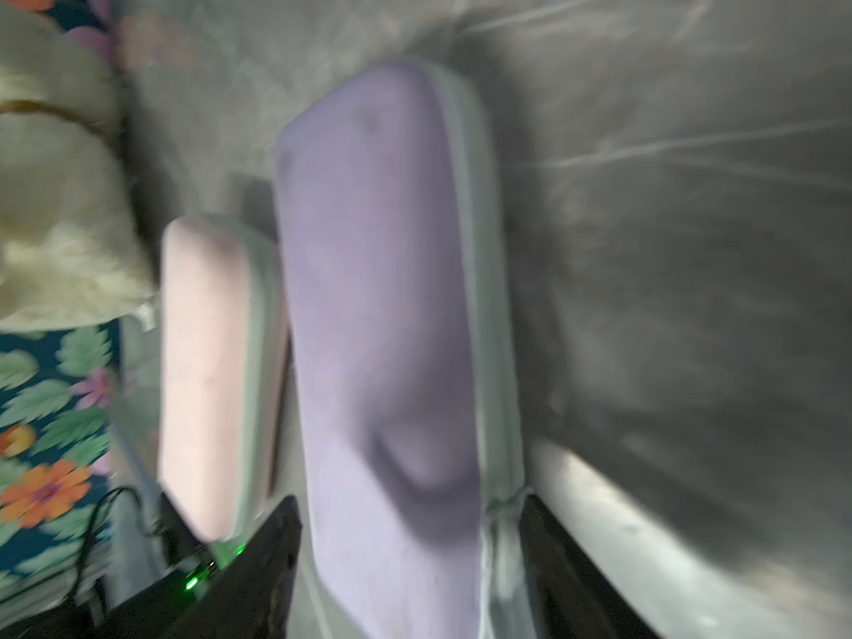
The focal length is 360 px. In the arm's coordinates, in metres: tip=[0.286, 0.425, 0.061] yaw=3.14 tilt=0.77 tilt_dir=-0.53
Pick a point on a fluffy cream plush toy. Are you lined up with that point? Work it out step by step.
Fluffy cream plush toy: at (8, 231)
Where the gripper would land if it went straight down: (421, 499)
Error right in the image ≈ -0.320 m
Error up in the image ≈ 0.083 m
Image right, in the arm's axes = (cos(yaw), sin(yaw)) = (cos(3.14), sin(3.14)) = (-1.000, 0.002)
Image up, in the arm's axes = (-sin(yaw), cos(yaw)) = (-0.002, -1.000)
Move = error right × image right + error up × image up = -0.320 × (-1.000, 0.002) + 0.083 × (-0.002, -1.000) = (0.320, -0.084) m
New position = tip + move = (0.286, 0.425) + (0.320, -0.084) = (0.606, 0.341) m
Length of the move = √(0.320² + (-0.084)²) = 0.331 m
Lined up (within 0.02 m)? 0.331 ≥ 0.02, so no
